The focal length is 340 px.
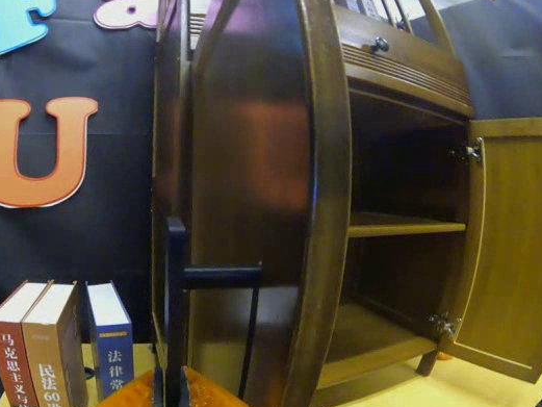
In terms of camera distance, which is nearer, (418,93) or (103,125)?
(418,93)

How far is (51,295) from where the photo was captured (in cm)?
34.5

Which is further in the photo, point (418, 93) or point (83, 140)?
point (83, 140)

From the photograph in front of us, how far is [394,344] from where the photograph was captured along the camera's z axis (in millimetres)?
636

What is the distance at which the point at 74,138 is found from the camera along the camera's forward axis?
0.673m

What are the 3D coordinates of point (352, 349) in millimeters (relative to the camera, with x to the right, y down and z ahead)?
(186, 328, 616)

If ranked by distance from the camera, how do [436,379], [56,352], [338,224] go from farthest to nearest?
[436,379] > [56,352] > [338,224]

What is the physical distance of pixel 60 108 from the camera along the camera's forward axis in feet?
2.142

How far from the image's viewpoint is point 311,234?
0.113 meters

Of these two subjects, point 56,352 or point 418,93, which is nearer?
point 56,352

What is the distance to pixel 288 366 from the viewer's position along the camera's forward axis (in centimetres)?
11.4

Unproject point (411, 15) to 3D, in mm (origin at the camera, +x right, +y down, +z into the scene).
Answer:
(798, -1059, 1323)

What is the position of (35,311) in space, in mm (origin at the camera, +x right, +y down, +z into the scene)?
(-255, 138, 283)

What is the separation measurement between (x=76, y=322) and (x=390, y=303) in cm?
71.8

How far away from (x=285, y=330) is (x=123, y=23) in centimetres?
93.6

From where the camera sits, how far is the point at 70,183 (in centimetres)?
67.1

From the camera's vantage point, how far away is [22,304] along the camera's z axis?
29.4cm

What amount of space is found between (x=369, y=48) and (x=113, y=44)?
64.5cm

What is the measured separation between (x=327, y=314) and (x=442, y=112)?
0.555 m

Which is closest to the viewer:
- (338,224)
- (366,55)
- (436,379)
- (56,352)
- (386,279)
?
(338,224)

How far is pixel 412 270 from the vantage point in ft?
2.387

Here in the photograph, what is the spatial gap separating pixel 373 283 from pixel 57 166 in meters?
0.876

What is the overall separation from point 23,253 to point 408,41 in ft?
3.154
